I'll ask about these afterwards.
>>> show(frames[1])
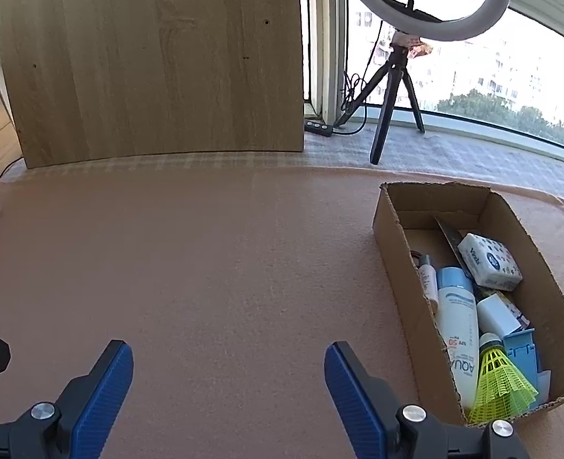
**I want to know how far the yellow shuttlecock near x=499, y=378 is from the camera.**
It's roughly 200 mm from the lens.

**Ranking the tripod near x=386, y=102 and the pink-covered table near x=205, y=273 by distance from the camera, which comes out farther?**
I think the tripod.

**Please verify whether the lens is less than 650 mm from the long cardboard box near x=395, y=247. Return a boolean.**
true

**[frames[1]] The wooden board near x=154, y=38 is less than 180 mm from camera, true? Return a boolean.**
false

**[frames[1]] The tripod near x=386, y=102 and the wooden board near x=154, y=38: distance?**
Just about 369 mm.

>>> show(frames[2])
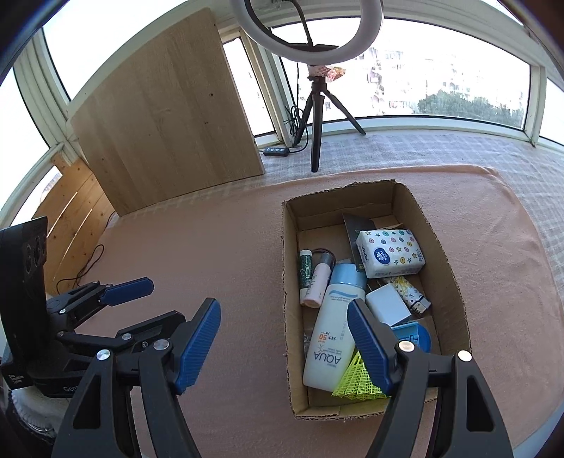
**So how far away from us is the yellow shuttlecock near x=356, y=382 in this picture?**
It's about 151 mm away.

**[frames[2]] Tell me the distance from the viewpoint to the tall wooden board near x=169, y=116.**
It's roughly 373 mm from the lens.

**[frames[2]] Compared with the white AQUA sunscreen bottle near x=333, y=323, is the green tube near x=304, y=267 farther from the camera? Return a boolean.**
true

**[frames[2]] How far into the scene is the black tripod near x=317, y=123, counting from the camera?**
About 373 mm.

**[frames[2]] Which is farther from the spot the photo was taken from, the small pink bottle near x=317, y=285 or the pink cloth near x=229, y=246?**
the pink cloth

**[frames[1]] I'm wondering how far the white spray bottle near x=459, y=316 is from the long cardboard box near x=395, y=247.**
I'd say 90 mm.

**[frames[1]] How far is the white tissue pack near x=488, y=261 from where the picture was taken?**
Its depth is about 283 mm.

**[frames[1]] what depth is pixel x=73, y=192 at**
451 mm, roughly.

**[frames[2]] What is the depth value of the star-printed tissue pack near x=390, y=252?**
I'd estimate 220 mm.

